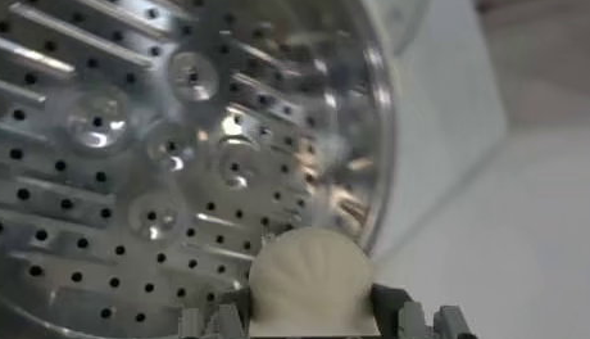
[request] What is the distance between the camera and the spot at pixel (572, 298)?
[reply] Along the camera's viewing axis, the spot at pixel (572, 298) is 42.9 centimetres out.
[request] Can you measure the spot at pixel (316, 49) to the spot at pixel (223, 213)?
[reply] The vector from the spot at pixel (316, 49) to the spot at pixel (223, 213) has a length of 14.6 centimetres.
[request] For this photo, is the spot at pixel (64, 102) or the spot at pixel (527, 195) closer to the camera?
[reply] Weighing the spot at pixel (64, 102) against the spot at pixel (527, 195) for camera distance, the nearer is the spot at pixel (64, 102).
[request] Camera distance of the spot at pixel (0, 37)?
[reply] Looking through the camera, the spot at pixel (0, 37) is about 24.8 centimetres away.
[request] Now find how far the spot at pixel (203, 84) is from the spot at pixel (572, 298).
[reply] The Euclidean distance from the spot at pixel (572, 298) to the spot at pixel (203, 84) measures 42.1 centimetres.
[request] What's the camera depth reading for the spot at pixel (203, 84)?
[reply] The spot at pixel (203, 84) lies at roughly 31.2 centimetres from the camera.
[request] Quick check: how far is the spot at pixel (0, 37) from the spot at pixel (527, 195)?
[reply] The distance of the spot at pixel (0, 37) from the spot at pixel (527, 195) is about 62.0 centimetres.
